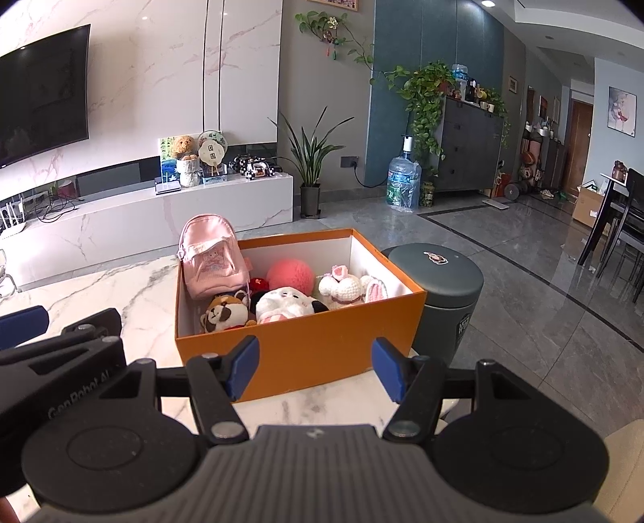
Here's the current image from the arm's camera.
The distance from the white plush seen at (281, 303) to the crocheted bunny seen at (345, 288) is 11.4 cm.
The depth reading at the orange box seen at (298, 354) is 33.5 cm.
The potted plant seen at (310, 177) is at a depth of 195.9 cm.
